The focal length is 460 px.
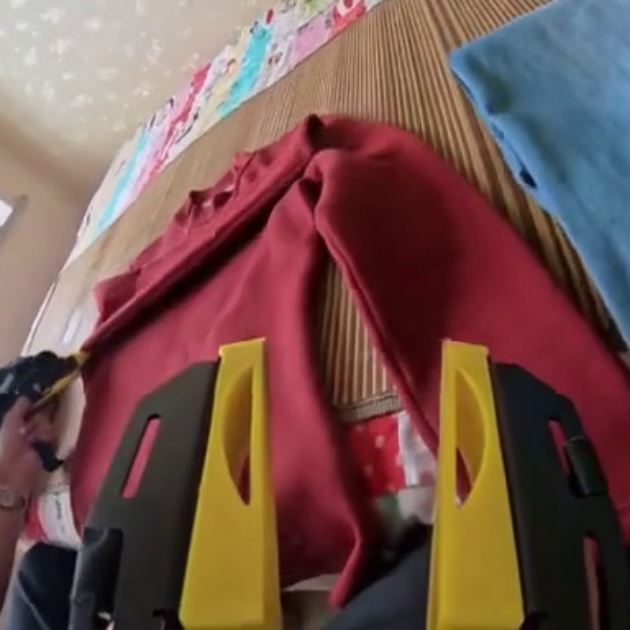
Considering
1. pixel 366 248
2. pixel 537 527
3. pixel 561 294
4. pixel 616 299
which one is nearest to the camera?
pixel 537 527

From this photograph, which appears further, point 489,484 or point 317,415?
point 317,415

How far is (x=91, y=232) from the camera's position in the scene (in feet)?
5.161

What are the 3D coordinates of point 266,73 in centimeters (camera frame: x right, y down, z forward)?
(-13.3, -63.8, 112.3)

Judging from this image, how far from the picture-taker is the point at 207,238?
61.4 centimetres

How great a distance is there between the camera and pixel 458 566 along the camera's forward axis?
0.062 m

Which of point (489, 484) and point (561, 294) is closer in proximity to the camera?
point (489, 484)

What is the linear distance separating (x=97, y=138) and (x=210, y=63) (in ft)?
2.479

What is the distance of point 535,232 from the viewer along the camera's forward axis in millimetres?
320

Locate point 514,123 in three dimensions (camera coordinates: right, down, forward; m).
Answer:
(0.117, -0.117, 0.248)

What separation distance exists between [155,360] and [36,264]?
1.845 meters

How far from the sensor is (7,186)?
2.013 metres

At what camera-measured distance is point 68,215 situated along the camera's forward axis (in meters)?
2.199

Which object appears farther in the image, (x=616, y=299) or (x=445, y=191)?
(x=445, y=191)

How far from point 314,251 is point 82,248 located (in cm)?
137.4

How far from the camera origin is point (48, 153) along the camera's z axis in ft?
6.987

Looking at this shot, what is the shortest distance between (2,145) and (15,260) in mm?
661

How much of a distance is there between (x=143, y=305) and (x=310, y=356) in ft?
1.258

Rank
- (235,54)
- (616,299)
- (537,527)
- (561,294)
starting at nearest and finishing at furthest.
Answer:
(537,527), (616,299), (561,294), (235,54)

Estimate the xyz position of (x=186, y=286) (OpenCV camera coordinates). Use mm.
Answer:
(-186, -43, 650)

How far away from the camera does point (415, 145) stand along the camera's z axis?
1.440 feet

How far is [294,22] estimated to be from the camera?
1235 millimetres

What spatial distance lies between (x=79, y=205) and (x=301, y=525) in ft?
7.970
